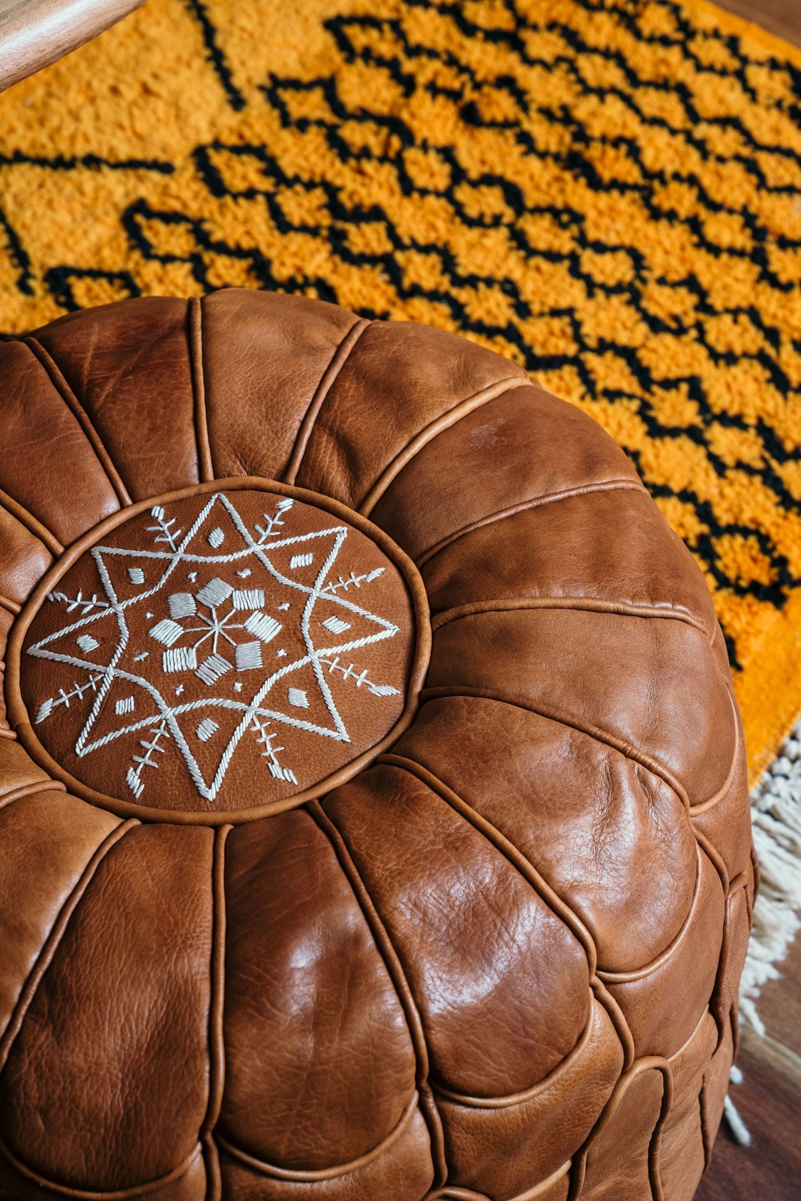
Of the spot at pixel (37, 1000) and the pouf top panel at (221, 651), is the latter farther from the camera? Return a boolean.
true
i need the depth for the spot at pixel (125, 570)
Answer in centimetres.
79.1 centimetres
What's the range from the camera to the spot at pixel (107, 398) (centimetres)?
83.2 centimetres
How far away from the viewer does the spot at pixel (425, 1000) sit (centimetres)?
67.0 centimetres
